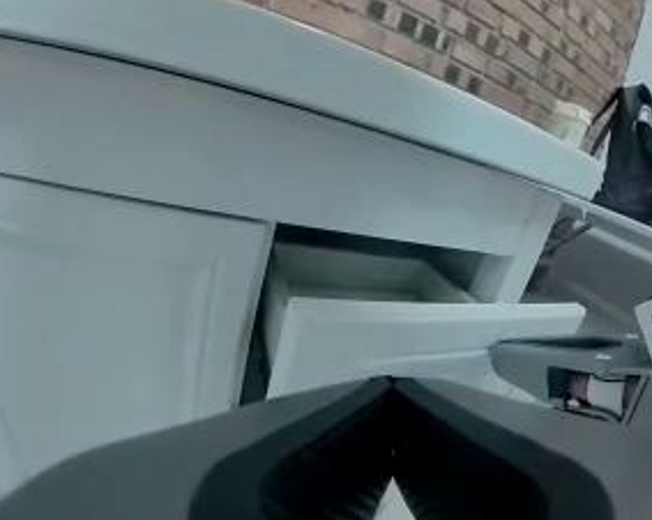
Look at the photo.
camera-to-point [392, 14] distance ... 63 centimeters.
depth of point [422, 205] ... 30 centimeters.
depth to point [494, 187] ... 32 centimeters.
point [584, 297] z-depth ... 105 centimeters.
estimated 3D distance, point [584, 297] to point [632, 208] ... 57 centimeters.
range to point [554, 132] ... 61 centimeters.
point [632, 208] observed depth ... 60 centimeters.
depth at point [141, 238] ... 25 centimeters.
